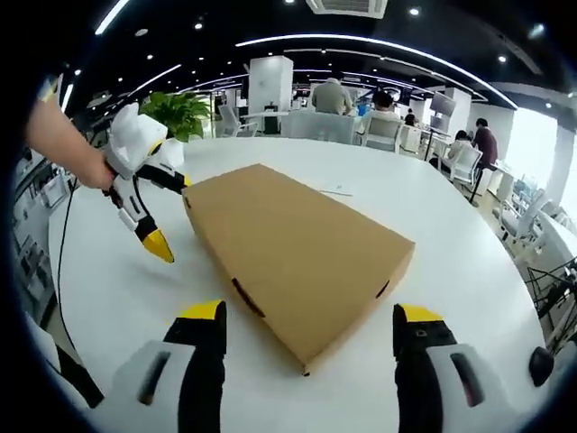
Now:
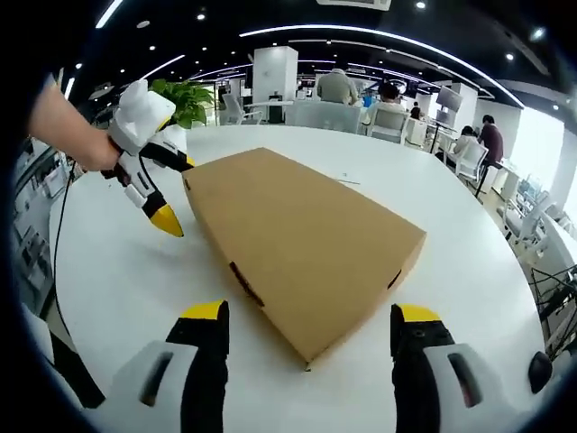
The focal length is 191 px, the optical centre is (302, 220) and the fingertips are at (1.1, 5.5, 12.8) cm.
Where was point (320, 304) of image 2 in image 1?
[314, 312]
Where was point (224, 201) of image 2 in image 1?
[224, 219]
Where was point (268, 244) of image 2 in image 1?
[266, 259]
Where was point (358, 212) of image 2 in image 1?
[349, 227]
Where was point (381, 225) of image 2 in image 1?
[371, 238]
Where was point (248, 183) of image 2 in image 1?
[245, 200]
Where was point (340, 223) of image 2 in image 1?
[332, 238]
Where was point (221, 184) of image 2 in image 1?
[219, 202]
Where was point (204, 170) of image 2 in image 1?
[201, 188]
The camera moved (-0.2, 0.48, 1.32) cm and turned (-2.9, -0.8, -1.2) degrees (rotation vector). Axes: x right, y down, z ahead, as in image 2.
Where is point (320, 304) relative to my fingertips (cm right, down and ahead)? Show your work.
In image 1: (314, 312)
Lens distortion: small
Corrected for the turn = (314, 312) rotated by (2.9, 0.8, 1.2) degrees = (315, 301)
Disparity in x = 315 - 320 = -5 px, too small to triangulate
Estimated depth ≈ 10.1 cm
Right of the camera ≈ 1.0 cm
Down from the camera ≈ 4.7 cm
From the fingertips = (right, down, depth) - fingertips = (1.0, 4.7, 10.1) - (1.1, 5.5, 12.8) = (-0.1, -0.8, -2.7) cm
Between the fingers? maybe
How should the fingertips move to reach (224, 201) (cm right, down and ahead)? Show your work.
In image 1: (224, 219)
Lens distortion: small
Corrected for the turn = (224, 219) rotated by (2.9, 0.8, 1.2) degrees = (227, 208)
Disparity in y = 208 - 201 = 7 px, too small to triangulate
Estimated depth ≈ 18.0 cm
Right of the camera ≈ -7.8 cm
Down from the camera ≈ -1.9 cm
From the fingertips = (right, down, depth) - fingertips = (-7.8, -1.9, 18.0) - (1.1, 5.5, 12.8) = (-8.9, -7.4, 5.2) cm
Between the fingers? no
